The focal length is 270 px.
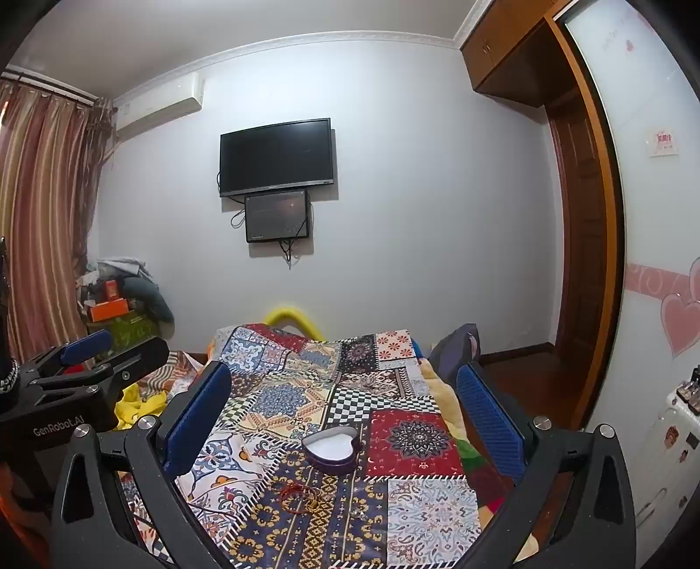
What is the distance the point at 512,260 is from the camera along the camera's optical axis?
5.348 feet

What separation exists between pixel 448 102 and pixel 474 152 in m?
0.406

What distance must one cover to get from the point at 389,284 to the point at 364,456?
1338 millimetres

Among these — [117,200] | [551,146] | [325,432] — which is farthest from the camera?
[117,200]

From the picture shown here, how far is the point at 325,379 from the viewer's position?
782mm

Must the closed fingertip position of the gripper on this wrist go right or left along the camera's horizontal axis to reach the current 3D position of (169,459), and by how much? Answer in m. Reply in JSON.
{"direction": "left", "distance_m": 0.052}

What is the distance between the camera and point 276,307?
1698 mm

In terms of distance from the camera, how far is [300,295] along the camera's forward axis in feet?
5.523

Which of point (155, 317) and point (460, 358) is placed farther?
point (155, 317)

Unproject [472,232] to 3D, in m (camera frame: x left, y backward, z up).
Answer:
(-0.861, -1.601, 0.374)

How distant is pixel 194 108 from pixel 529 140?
2.530 metres

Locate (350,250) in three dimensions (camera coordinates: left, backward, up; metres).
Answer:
(-0.056, -1.631, 0.237)

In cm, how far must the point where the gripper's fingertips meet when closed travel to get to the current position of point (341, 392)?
52.1

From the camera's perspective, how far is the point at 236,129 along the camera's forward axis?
149.1 centimetres

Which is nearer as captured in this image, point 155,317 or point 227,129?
point 227,129

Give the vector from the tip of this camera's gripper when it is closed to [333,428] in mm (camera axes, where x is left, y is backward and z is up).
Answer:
(15, -314, -214)

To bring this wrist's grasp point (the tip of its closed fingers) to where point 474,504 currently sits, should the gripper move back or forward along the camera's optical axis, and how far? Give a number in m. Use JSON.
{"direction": "forward", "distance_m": 0.111}

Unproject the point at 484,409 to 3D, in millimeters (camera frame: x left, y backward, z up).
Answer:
(-53, -83, -44)

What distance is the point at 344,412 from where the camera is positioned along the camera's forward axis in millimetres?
534

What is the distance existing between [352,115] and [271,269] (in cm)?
112.3

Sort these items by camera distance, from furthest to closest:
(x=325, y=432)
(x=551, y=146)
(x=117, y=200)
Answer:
(x=117, y=200) > (x=551, y=146) > (x=325, y=432)

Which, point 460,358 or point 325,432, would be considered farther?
point 460,358

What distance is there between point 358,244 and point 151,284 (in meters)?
1.448

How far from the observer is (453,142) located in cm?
149.4

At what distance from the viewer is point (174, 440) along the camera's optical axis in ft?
0.200

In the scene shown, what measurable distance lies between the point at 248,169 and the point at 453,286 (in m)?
1.495

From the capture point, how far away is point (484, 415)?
3.22 inches
